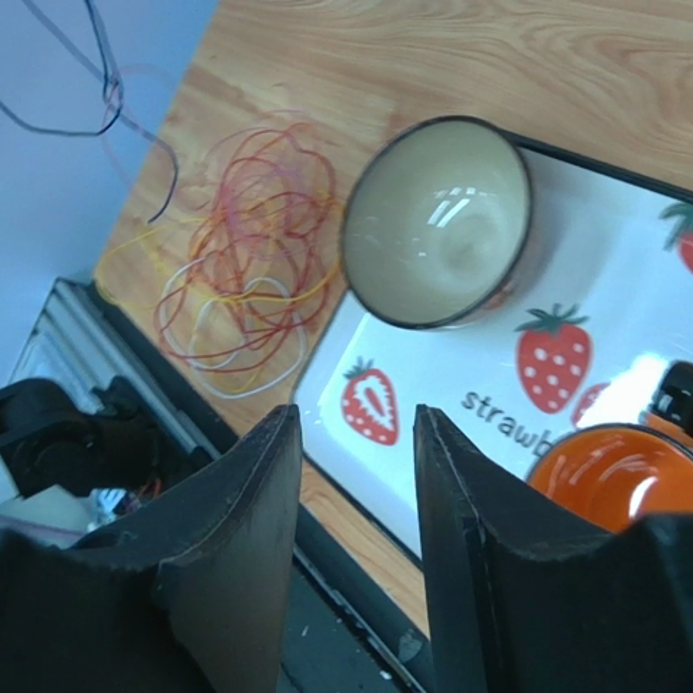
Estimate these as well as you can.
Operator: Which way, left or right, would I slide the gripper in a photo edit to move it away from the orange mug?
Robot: left
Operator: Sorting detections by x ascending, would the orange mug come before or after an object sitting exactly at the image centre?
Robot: after
